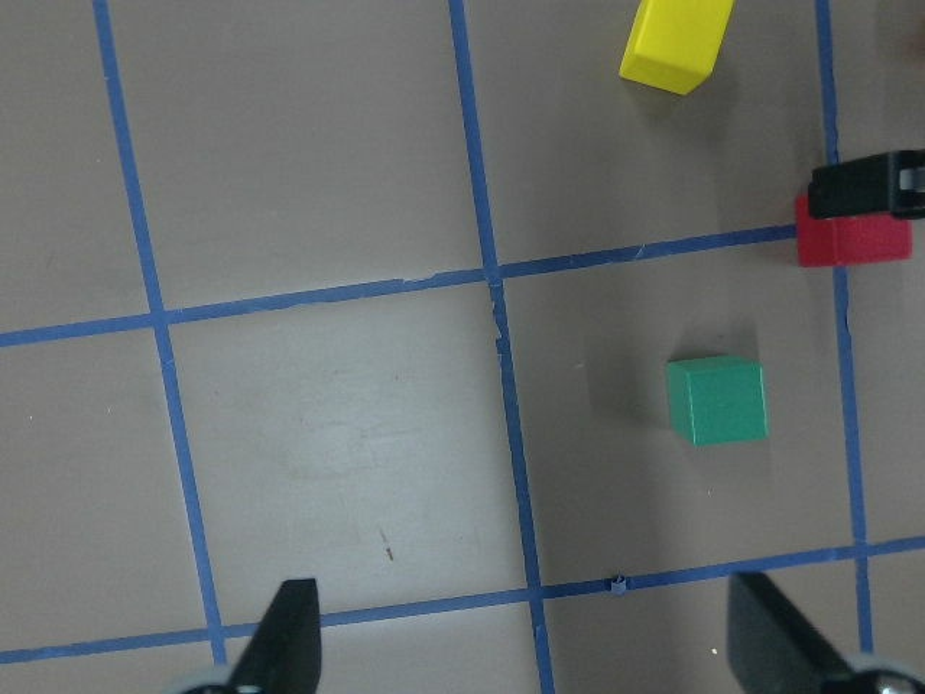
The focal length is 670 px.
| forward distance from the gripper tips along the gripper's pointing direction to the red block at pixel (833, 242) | 27.2 centimetres |
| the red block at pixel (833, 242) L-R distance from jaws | right by 21.5 centimetres |
